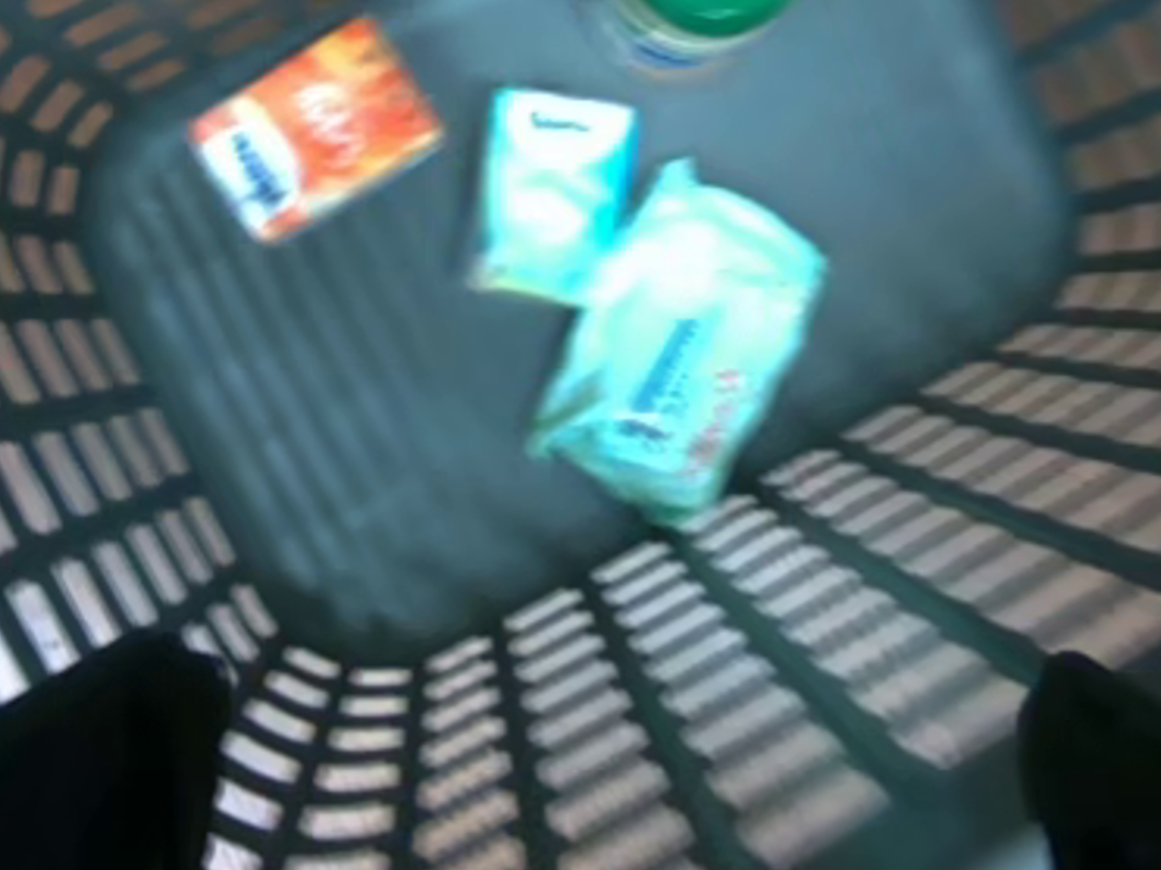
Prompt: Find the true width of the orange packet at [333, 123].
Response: approximately 5.2 centimetres

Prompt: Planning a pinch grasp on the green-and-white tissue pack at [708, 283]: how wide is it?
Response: approximately 7.8 centimetres

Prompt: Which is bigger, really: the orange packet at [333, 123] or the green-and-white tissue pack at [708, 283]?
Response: the green-and-white tissue pack

